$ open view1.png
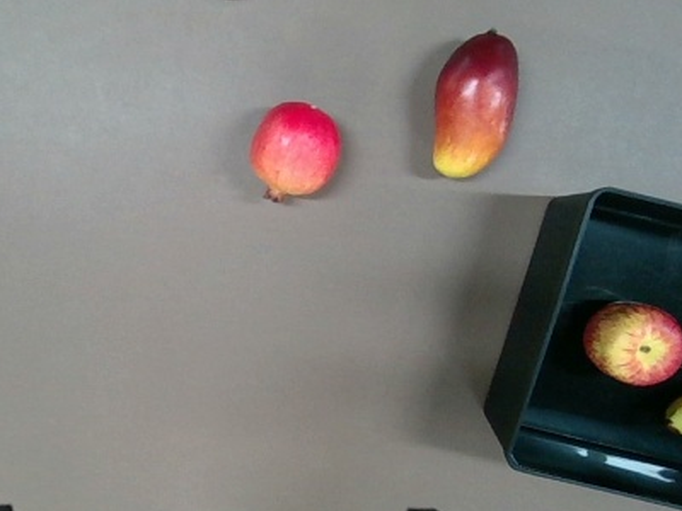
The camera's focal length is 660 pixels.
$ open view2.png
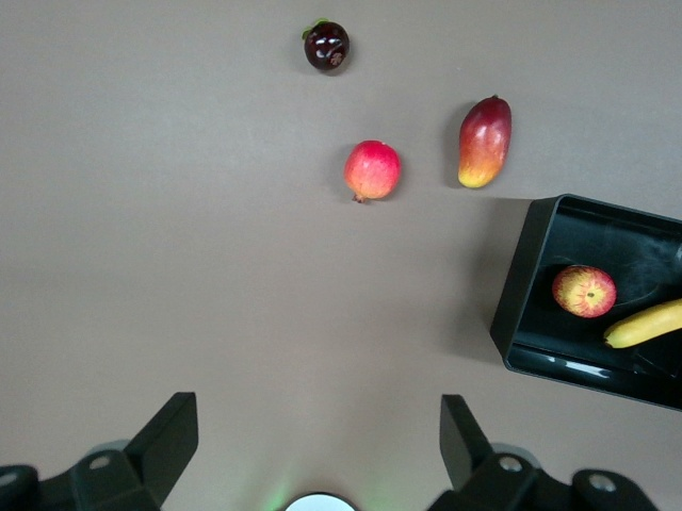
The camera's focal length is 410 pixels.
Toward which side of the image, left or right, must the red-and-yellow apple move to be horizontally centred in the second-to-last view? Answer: left
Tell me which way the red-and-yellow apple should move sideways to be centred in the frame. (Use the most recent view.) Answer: left
